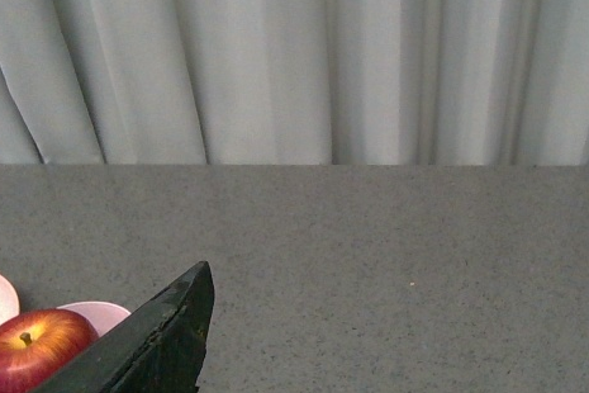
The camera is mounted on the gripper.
For alignment with the apple, how should the TCP move sideways and vertically in the tool frame?
left by 0.232 metres / down by 0.203 metres
How far forward, along the gripper's axis, is the apple from the tips of the jaws?
about 0.151 metres
